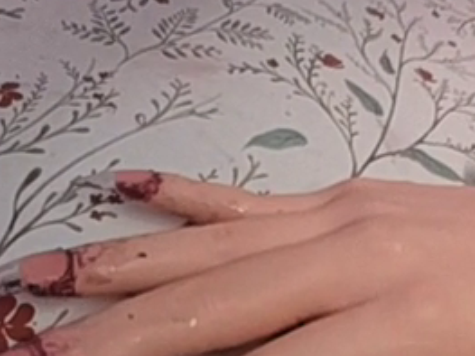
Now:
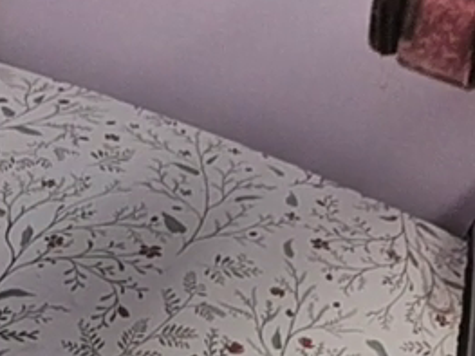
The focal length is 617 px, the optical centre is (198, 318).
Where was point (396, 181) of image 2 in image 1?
out of view
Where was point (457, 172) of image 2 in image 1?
out of view
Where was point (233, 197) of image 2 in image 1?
out of view
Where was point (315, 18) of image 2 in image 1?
out of view
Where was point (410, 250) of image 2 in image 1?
out of view
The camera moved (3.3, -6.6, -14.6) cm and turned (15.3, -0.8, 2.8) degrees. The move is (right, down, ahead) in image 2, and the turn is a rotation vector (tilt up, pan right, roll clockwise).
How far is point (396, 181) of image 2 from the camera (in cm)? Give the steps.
In image 1: out of view, so can't triangulate
Depth ~ 69.0 cm
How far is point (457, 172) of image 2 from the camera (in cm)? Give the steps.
In image 1: out of view, so can't triangulate
Depth ~ 65.2 cm
